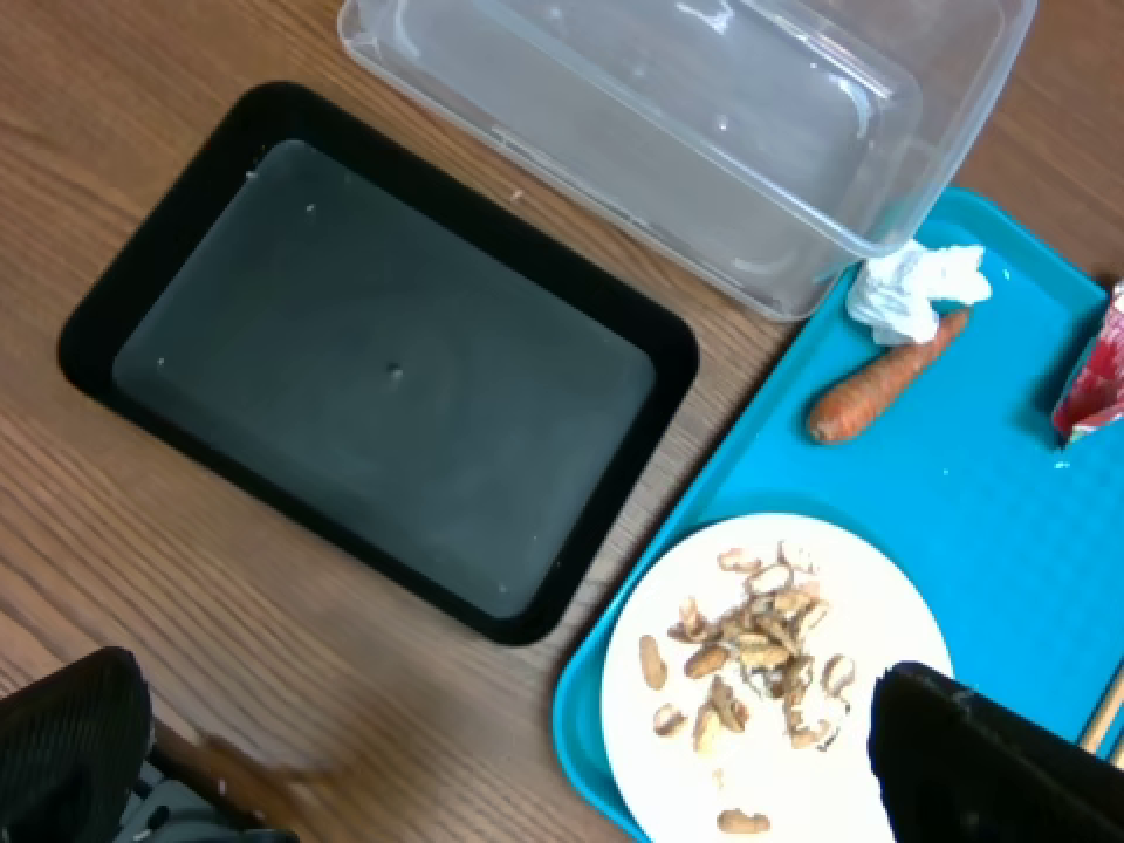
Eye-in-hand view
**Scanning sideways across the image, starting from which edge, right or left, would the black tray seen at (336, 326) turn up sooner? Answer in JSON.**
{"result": "left"}

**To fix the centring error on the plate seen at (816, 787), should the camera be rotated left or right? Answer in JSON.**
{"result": "right"}

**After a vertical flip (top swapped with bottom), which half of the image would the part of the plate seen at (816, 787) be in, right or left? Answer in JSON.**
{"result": "right"}

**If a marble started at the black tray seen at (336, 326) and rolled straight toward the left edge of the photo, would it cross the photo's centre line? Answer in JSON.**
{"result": "no"}

